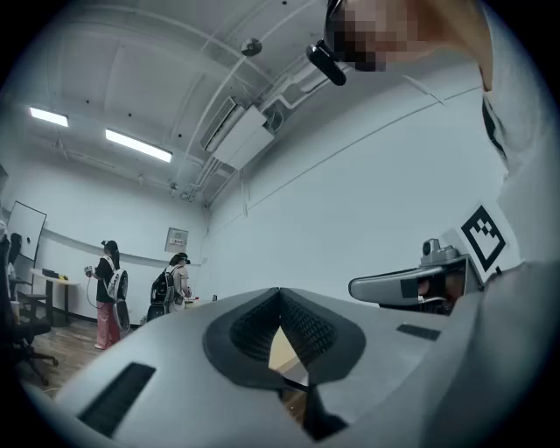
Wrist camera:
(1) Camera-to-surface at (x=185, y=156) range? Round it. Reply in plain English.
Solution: Measured from the camera, the surface at (x=185, y=156) is 1.8 m away.
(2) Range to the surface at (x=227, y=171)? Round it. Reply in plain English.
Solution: Looking through the camera, the surface at (x=227, y=171) is about 2.5 m away.
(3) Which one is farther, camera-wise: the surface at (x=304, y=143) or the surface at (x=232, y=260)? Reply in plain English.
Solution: Comparing how far the surface at (x=304, y=143) and the surface at (x=232, y=260) are from the camera, the farther is the surface at (x=232, y=260).
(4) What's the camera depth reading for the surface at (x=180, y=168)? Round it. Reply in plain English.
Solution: The distance from the camera to the surface at (x=180, y=168) comes out to 2.0 m.
